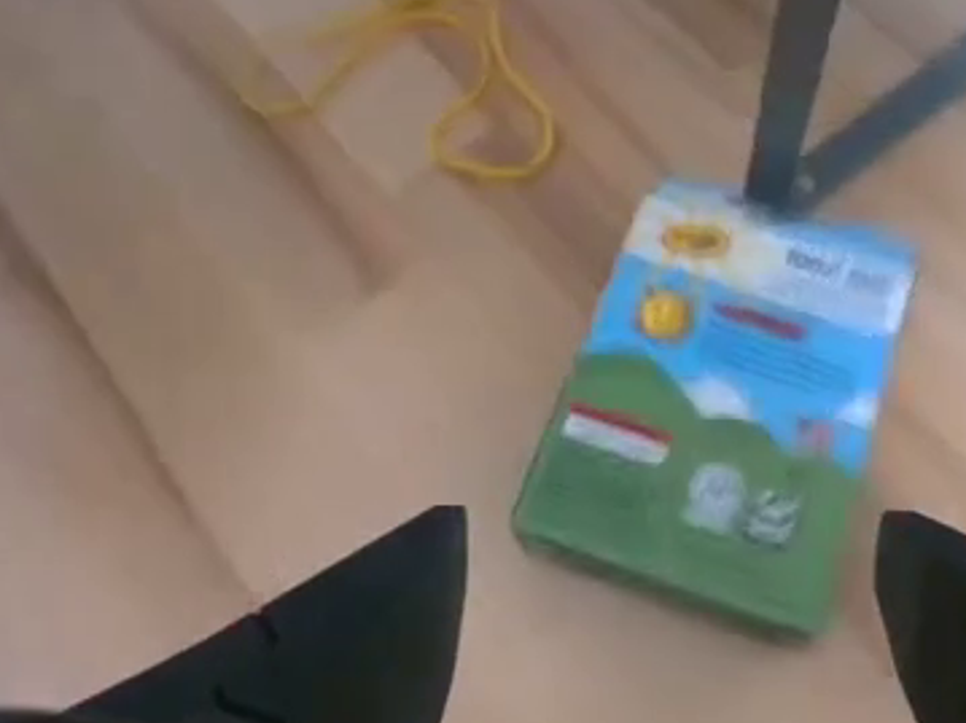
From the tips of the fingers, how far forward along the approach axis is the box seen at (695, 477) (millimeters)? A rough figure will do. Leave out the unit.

85

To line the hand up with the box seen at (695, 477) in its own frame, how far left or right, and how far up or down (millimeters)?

right 10 and down 33

